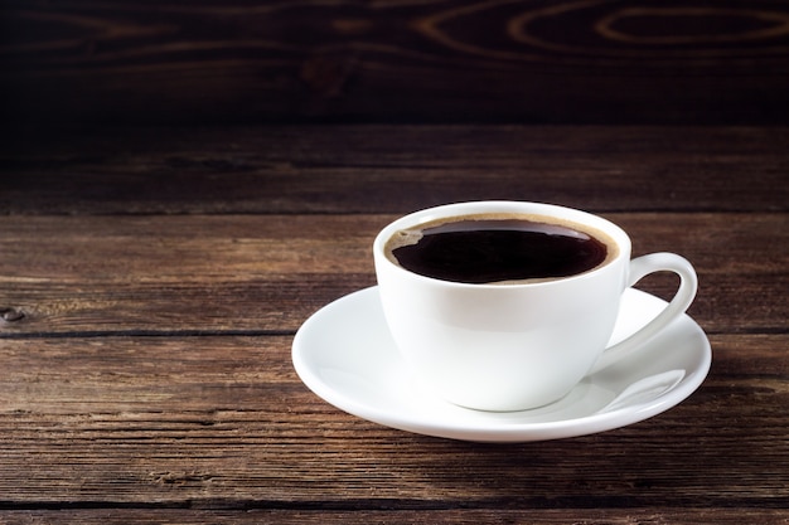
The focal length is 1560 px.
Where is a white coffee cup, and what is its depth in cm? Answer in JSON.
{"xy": [517, 317], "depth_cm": 53.1}
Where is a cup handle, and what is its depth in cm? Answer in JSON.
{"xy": [666, 314], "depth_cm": 57.1}
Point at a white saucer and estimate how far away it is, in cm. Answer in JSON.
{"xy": [402, 404], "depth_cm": 55.7}
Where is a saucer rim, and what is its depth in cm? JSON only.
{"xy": [499, 429], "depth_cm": 49.7}
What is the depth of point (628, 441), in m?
0.547
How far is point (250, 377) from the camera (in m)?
0.607
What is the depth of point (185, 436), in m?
0.559
